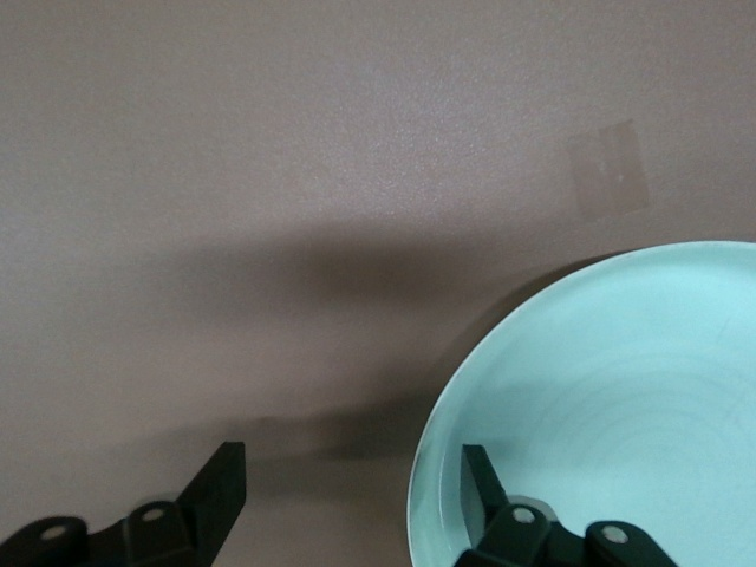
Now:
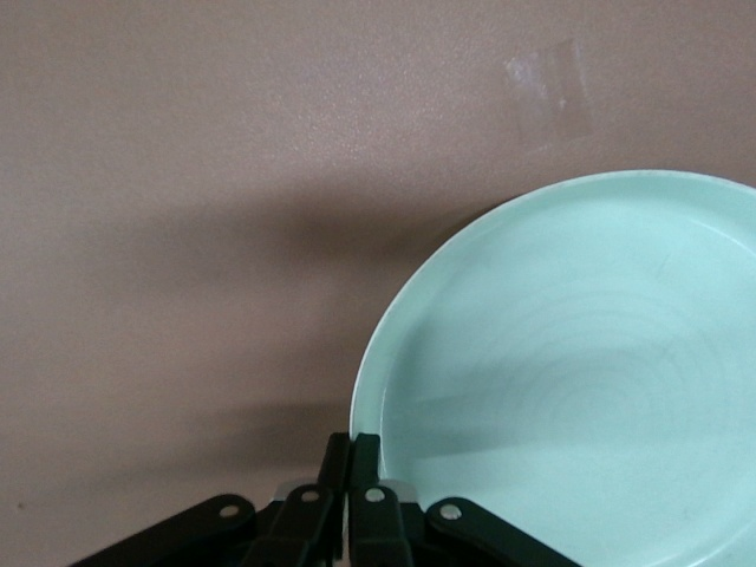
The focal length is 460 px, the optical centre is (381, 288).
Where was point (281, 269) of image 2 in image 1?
[342, 326]
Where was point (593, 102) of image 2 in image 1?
[650, 177]
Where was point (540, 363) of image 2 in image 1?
[594, 428]
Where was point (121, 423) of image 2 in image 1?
[172, 470]
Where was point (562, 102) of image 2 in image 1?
[621, 176]
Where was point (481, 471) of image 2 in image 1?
hidden
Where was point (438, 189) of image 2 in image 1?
[498, 255]
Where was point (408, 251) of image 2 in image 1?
[466, 312]
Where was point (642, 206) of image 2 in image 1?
[699, 278]
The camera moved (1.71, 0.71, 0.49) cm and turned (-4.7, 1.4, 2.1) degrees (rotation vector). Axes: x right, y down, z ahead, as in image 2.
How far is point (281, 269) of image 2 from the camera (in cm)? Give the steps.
Match in image 1: (342, 326)
Lens distortion: small
Without the rotation = (342, 326) rotated by (4.7, -1.4, -2.1) degrees = (332, 290)
Parallax in x = 332 - 281 = 51 px
Pixels from centre = 332 - 381 = -49 px
Depth = (focal length × move right - pixels from centre × move ahead) / parallax = (460 × 1.71 - (-49) × 0.49) / 51 = (786.6 - (-24.01)) / 51 = 810.61 / 51 = 15.9 cm
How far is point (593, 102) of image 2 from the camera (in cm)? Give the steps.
Match in image 1: (650, 177)
Lens distortion: small
Without the rotation = (650, 177) rotated by (4.7, -1.4, -2.1) degrees = (636, 128)
Parallax in x = 636 - 593 = 43 px
Pixels from centre = 636 - 381 = 255 px
Depth = (focal length × move right - pixels from centre × move ahead) / parallax = (460 × 1.71 - 255 × 0.49) / 43 = (786.6 - 124.95) / 43 = 661.65 / 43 = 15.4 cm
